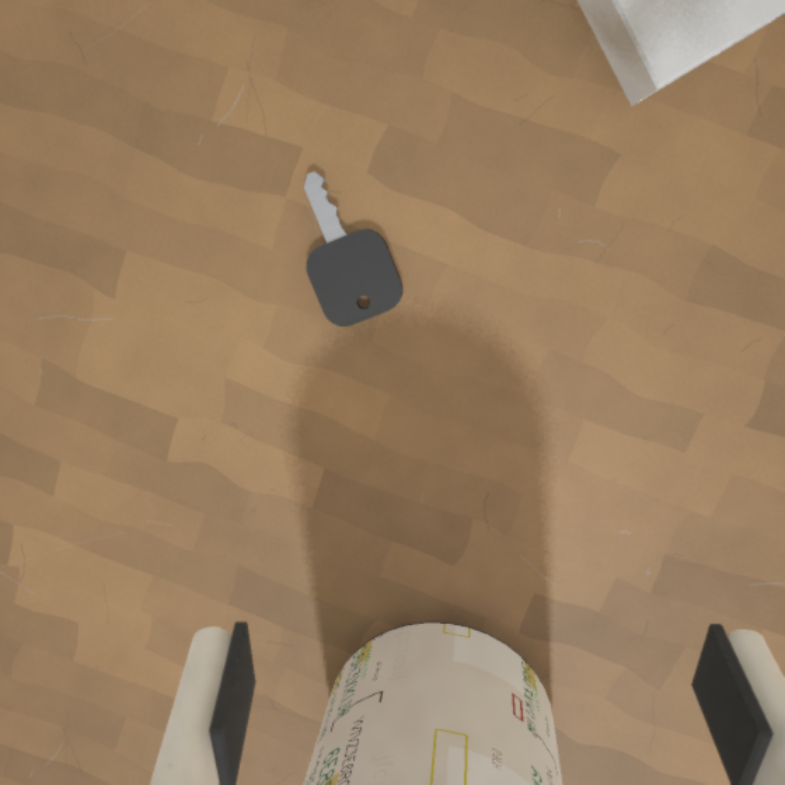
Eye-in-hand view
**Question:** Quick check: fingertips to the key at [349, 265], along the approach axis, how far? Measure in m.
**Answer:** Approximately 0.132 meters.

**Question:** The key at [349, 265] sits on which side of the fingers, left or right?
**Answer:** The answer is left.

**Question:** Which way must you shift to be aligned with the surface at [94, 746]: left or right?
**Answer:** The answer is left.

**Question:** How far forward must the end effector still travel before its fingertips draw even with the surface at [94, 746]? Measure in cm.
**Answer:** 9.4 centimeters.

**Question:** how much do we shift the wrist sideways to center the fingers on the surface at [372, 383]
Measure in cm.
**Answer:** For the surface at [372, 383]: 1.9 centimeters left.

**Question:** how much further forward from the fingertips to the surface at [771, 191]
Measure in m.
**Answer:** It's 0.130 meters.

